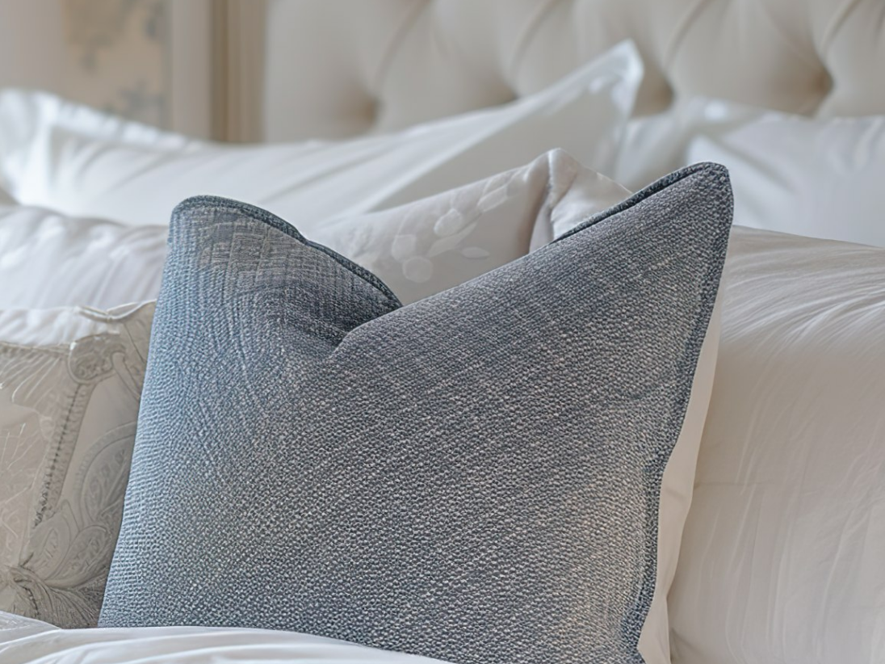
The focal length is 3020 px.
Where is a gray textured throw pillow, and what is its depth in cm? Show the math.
Position in the image: (423, 439)
Opposite edges: (132, 482), (702, 384)
Size in pixels = sqrt((702 - 132)^2 + (482 - 384)^2) = 578 px
Physical size ≈ 41.8 cm
Depth = focal length * physical size / size in pixels = 3020 * 41.8 / 578 = 218.4 cm
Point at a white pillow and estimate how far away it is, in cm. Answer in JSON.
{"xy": [127, 262], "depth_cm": 267.5}
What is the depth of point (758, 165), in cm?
272.6
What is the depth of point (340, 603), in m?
2.15
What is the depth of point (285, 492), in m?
2.17
